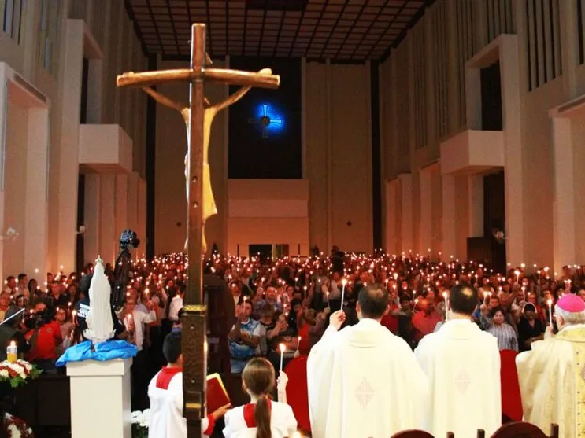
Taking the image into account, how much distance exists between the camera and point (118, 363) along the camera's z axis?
5.36 metres

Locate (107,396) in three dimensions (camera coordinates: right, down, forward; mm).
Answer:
(-1557, 1497, 5384)

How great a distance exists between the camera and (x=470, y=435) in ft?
15.2

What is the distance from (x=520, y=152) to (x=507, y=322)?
11519mm

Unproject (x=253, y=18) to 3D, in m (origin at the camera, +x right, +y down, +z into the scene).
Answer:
(-1.71, -8.71, 27.73)

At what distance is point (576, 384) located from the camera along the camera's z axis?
15.9 ft

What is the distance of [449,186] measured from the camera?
2445 centimetres

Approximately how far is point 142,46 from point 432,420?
96.5ft

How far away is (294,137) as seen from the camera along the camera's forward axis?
34187 millimetres

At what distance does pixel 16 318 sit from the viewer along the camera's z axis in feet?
24.9

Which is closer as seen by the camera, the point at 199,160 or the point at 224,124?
the point at 199,160

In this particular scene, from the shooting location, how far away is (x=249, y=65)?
3329 cm

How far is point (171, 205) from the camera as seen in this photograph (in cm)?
3275

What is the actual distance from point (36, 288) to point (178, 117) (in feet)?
64.7

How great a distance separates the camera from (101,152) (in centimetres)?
1902

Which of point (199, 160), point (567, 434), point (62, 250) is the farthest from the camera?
point (62, 250)

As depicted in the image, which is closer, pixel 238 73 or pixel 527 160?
pixel 238 73

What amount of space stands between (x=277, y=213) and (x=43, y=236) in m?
17.6

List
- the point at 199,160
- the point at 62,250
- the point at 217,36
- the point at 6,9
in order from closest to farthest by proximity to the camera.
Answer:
the point at 199,160
the point at 6,9
the point at 62,250
the point at 217,36

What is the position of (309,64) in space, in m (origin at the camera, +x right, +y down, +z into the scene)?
(0.93, -8.28, 34.28)

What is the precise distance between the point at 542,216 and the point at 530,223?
67 centimetres

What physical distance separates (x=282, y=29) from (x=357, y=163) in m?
8.83

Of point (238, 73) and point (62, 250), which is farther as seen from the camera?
point (62, 250)
